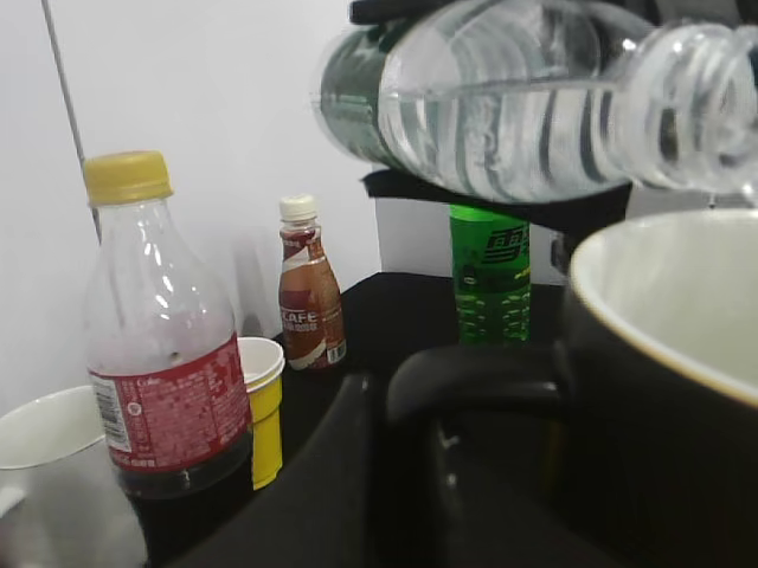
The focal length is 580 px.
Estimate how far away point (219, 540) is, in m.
0.070
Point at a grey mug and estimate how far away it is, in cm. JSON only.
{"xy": [47, 475], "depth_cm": 30.1}
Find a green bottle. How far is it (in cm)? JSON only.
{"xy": [488, 272], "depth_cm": 45.6}
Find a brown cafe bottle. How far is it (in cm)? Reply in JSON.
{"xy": [310, 290], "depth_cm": 51.1}
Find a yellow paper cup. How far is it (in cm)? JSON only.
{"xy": [262, 408], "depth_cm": 37.4}
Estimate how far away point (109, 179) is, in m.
0.226
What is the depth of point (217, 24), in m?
0.535
